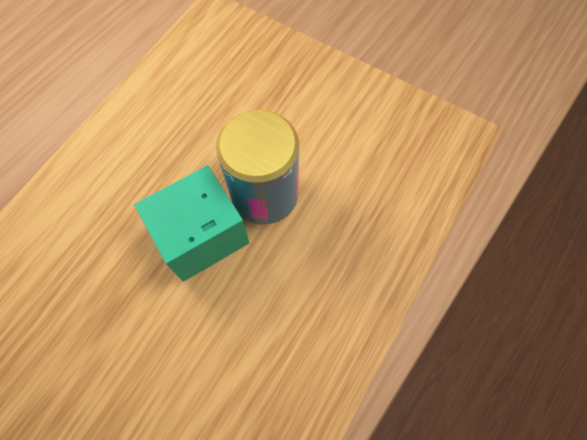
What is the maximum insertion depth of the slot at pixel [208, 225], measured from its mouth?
0.4 cm
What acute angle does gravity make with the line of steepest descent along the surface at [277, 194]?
0 deg
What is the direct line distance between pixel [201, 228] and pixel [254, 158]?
8.2 cm
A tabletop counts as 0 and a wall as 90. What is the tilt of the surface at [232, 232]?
90 deg
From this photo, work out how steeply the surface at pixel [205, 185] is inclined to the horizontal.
0 deg
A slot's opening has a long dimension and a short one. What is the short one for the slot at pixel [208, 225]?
0.6 cm
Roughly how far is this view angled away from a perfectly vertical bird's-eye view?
22 deg
